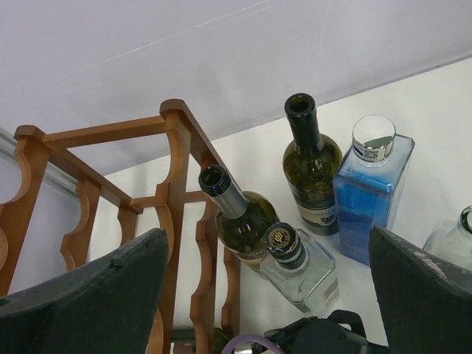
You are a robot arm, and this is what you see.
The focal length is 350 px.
Question: Hey, the gripper's getting a bit close to the rack located at [43, 147] — which way should it scoot sideways to back off?
Answer: Right

Question: Determine whether a 11 cm forward translation of the gripper moves the fingertips beyond the point level with the rack located at [43, 147].
Answer: No

